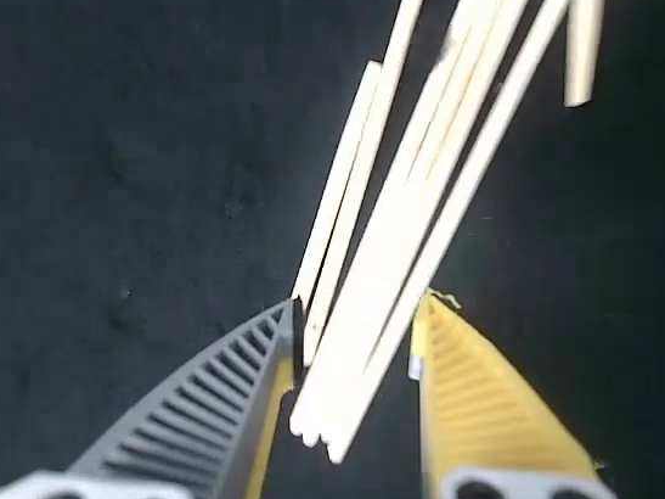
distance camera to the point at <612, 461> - 20 centimetres
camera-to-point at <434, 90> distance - 16 centimetres
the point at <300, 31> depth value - 17 centimetres
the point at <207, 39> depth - 17 centimetres
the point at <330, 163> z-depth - 18 centimetres
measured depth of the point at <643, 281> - 18 centimetres
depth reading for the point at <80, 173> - 19 centimetres
